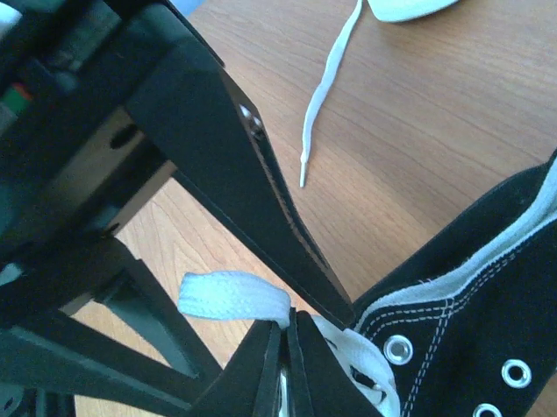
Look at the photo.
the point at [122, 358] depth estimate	9.3 cm
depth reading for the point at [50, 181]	7.0 cm
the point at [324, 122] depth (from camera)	26.0 cm
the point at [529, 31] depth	21.0 cm
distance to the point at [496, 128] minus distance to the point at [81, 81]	12.6 cm
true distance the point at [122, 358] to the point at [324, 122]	21.3 cm
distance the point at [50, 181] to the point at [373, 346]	10.5 cm
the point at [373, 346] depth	11.6 cm
